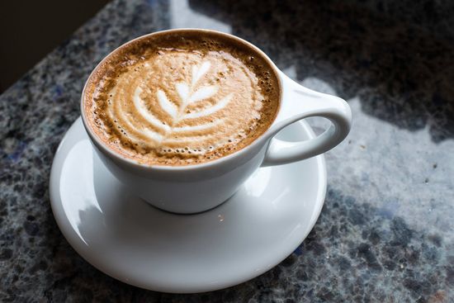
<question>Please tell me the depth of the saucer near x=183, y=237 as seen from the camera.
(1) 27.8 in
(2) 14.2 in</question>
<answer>2</answer>
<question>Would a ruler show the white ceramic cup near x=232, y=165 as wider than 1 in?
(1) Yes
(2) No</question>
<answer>1</answer>
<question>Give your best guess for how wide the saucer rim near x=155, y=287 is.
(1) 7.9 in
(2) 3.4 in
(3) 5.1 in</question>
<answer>3</answer>
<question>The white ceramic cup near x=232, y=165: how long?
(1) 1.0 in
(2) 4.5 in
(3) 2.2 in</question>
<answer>2</answer>
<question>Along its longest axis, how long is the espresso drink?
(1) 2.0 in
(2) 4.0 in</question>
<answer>2</answer>
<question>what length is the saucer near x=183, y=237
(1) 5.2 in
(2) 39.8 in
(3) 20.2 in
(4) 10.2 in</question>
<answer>1</answer>
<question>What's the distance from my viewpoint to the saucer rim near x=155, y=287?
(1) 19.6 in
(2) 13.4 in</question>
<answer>2</answer>
